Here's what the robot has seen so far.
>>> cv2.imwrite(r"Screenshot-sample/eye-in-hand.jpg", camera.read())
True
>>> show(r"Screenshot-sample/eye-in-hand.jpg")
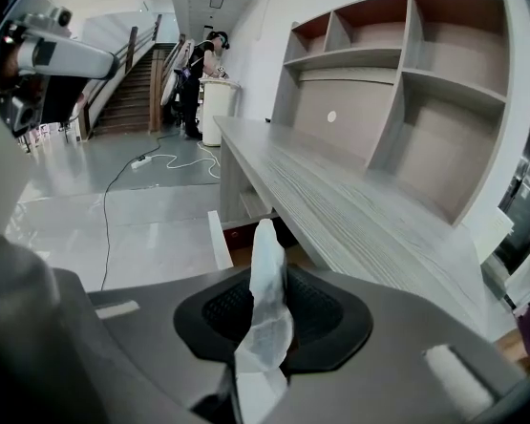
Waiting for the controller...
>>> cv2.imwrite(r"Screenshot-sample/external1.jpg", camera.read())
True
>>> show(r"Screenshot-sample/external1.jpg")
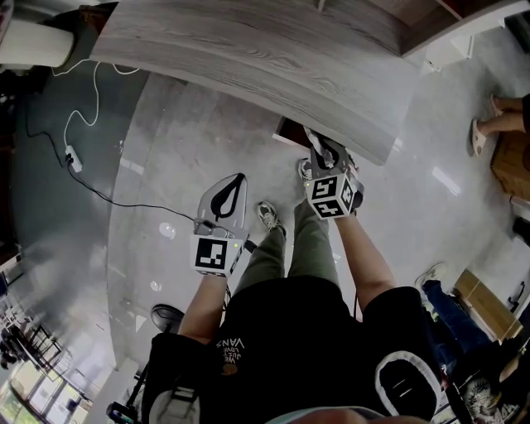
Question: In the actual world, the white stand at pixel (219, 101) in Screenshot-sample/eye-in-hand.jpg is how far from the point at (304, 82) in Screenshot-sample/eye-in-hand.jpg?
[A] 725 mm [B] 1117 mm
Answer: B

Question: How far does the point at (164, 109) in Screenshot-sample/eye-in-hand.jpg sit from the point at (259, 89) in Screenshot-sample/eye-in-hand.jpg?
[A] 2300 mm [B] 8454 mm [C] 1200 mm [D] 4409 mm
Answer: A

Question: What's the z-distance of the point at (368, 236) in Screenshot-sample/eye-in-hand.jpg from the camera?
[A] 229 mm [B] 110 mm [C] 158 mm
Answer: B

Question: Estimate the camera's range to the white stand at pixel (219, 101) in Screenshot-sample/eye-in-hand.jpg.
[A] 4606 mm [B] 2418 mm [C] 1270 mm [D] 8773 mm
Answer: C

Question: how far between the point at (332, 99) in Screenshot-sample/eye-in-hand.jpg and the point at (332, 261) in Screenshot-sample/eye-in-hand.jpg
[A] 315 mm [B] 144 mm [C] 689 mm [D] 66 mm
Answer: C

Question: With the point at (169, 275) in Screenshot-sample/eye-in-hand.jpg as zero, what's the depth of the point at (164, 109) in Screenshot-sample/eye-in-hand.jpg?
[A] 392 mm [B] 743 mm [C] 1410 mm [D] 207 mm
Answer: C

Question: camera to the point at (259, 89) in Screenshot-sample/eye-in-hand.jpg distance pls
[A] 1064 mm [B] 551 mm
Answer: A

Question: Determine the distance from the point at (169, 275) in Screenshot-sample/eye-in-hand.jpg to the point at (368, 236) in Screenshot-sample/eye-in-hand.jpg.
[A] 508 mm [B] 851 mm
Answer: B

